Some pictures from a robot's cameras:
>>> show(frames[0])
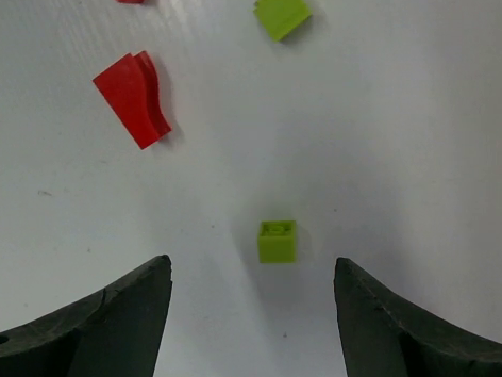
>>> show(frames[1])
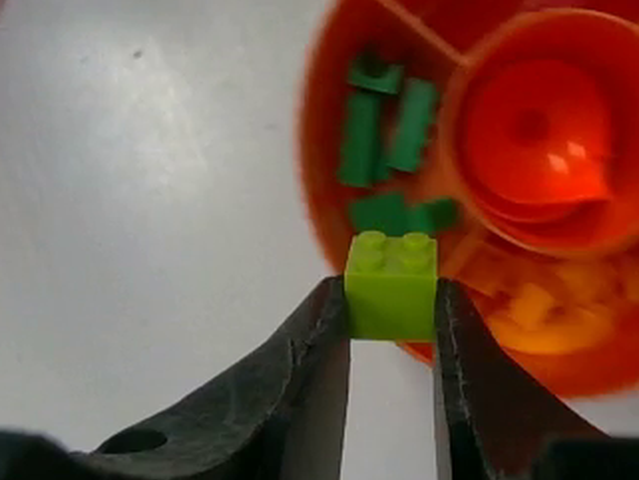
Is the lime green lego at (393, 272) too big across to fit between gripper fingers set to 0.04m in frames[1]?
no

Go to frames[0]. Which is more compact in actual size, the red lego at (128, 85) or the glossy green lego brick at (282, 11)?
glossy green lego brick

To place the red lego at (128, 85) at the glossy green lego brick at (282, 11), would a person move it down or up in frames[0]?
up

